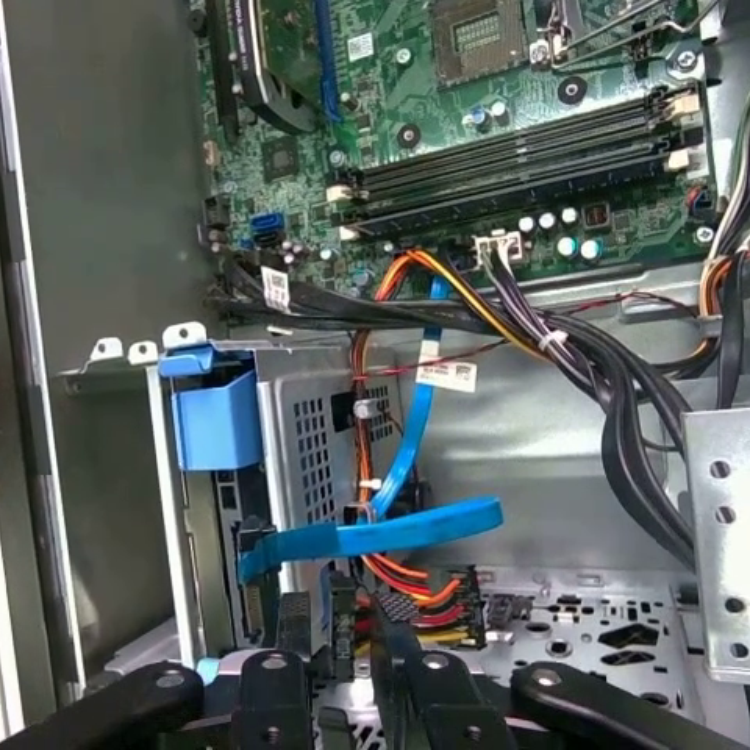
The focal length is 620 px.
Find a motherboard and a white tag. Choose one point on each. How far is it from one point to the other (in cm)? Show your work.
Motherboard: at (377, 128), depth ~ 31.5 cm
White tag: at (277, 280), depth ~ 26.1 cm
Gap in the image plane ~ 9.9 cm
Depth gap = 31.5 - 26.1 = 5.4 cm
Straight-line distance = sqrt(gap in the image plane**2 + depth gap**2) = sqrt(9.9**2 + 5.4**2) = 11.3 cm
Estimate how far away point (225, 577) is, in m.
0.21
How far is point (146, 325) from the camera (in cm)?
29.2
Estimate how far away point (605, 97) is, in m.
0.27
